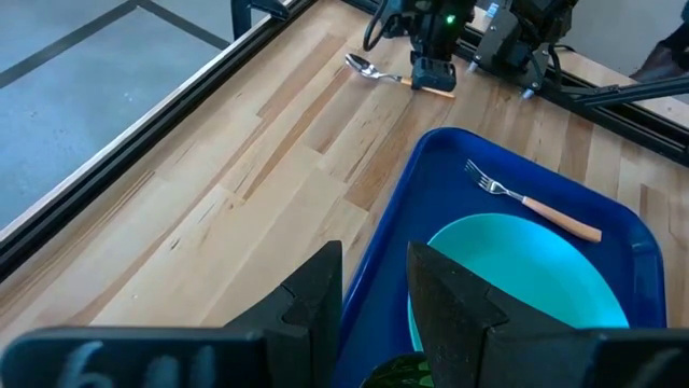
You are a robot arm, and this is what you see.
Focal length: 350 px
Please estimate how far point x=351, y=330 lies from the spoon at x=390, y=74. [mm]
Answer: 403 mm
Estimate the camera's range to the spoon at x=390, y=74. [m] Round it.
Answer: 0.57 m
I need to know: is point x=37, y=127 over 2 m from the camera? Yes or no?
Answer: no
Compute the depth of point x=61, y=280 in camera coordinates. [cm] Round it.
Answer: 34 cm
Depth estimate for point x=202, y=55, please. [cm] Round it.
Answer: 177 cm
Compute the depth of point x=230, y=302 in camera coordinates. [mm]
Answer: 363 mm
